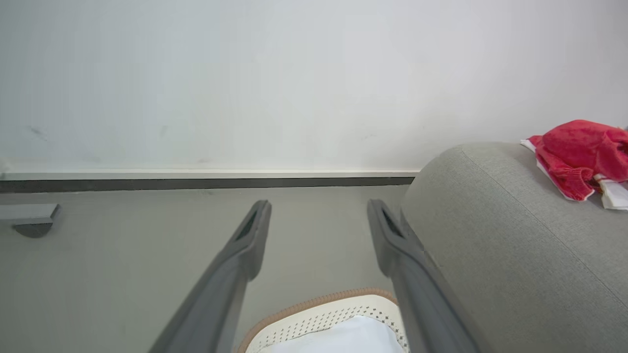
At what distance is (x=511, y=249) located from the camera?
400 mm

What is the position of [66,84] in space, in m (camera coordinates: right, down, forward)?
(-0.503, -0.209, 0.453)

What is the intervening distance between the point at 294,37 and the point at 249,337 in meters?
0.567

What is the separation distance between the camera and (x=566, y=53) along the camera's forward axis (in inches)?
27.98

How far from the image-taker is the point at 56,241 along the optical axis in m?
0.500

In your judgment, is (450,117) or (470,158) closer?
(470,158)

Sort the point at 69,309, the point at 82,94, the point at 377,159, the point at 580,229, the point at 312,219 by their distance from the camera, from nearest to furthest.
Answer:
the point at 580,229
the point at 69,309
the point at 82,94
the point at 312,219
the point at 377,159

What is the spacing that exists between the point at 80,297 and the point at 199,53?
540 mm

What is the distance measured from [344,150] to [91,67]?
2.077 feet

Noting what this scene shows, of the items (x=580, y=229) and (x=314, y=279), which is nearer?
(x=580, y=229)

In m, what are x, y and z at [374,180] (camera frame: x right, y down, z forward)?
(0.221, -0.025, 0.897)

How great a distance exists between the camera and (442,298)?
0.199ft

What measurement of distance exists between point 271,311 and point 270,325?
0.158 metres

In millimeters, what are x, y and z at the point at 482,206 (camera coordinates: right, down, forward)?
(322, 36, 453)

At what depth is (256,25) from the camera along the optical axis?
479mm

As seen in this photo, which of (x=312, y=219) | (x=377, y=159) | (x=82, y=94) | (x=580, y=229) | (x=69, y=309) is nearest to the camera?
(x=580, y=229)

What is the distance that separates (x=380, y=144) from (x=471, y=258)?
43.8cm

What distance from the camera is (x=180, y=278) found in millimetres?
509

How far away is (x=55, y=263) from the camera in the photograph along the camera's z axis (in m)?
0.468

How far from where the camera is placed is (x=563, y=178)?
0.403 metres

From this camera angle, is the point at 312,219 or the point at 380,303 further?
the point at 312,219

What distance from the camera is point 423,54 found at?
0.610 m

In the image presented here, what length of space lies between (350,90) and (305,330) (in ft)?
1.851
